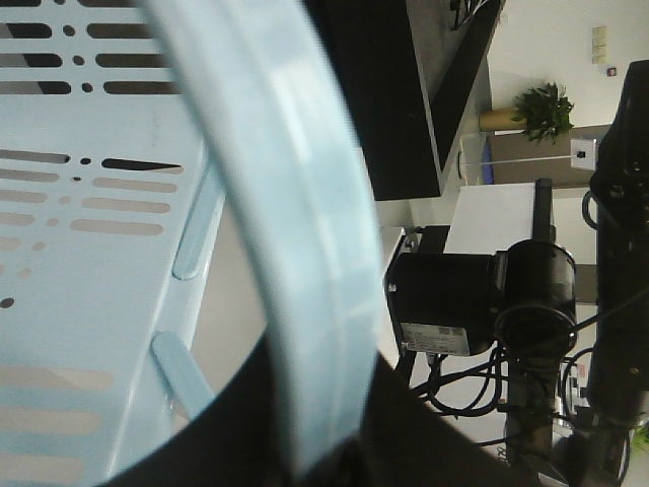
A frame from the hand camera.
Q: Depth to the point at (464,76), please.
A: 42.1 inches
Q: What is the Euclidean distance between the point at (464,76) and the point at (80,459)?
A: 41.7 inches
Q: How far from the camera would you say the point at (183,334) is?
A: 8.5 inches
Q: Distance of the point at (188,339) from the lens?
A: 8.6 inches
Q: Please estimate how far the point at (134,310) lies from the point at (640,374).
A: 15.4 inches
